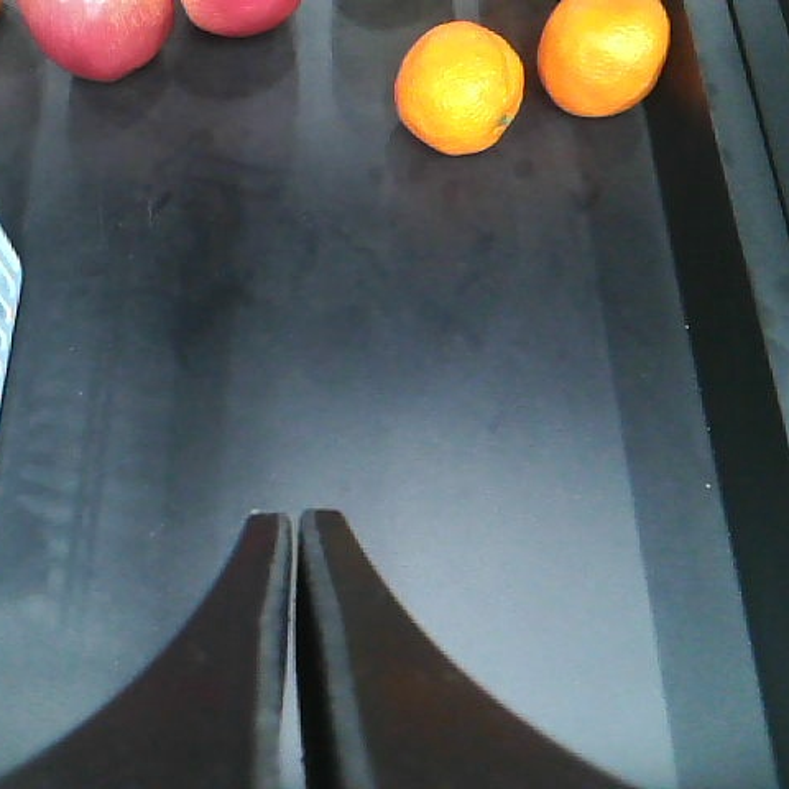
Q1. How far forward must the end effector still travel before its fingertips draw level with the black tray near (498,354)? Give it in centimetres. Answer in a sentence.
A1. The gripper's remaining advance to be level with the black tray near (498,354) is 32.9 centimetres.

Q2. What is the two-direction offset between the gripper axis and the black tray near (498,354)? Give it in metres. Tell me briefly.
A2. Go 0.119 metres to the right and 0.086 metres down.

